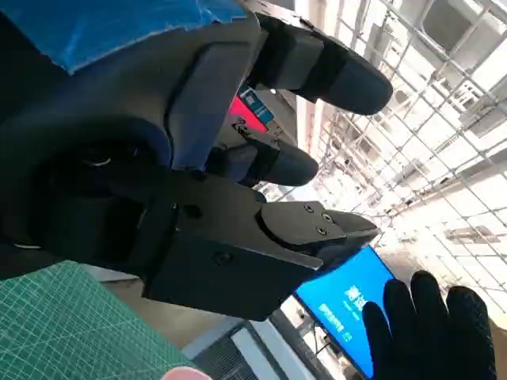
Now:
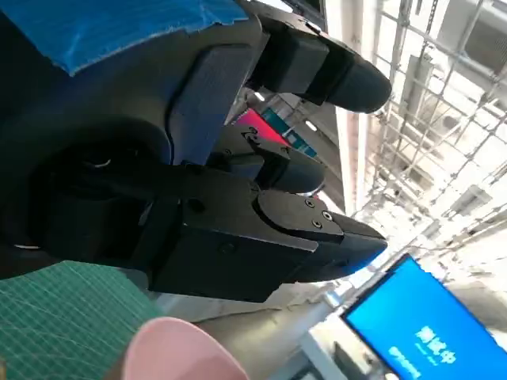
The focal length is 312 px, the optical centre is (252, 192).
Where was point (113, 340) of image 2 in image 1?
[10, 300]
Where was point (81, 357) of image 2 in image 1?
out of view
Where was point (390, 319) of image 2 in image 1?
[323, 279]
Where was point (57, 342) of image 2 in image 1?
out of view
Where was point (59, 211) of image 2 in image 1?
on the gripper
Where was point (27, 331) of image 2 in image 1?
out of view
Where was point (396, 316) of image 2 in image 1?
[329, 276]
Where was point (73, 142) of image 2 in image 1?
on the gripper
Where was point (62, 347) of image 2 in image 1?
out of view
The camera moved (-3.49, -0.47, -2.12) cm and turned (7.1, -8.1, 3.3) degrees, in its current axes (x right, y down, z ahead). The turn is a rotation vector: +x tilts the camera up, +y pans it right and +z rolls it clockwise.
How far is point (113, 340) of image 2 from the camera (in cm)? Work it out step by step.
In image 1: (10, 300)
Lens distortion: small
Corrected for the turn = (10, 300) rotated by (-7.1, 8.1, -3.3) degrees = (71, 345)
Parallax in x = 71 − 113 = -42 px
Pixels from centre = 71 − 252 = -181 px
Depth = (focal length × move right − pixels from centre × move ahead) / parallax = (312 × (-3.49) − (-181) × (-2.12)) / (-42) = (-1088.88 − 383.72) / (-42) = -1472.6 / (-42) = 35.1 cm
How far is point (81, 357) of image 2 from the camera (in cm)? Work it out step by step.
In image 1: out of view, so can't triangulate
Depth ≈ 29.1 cm
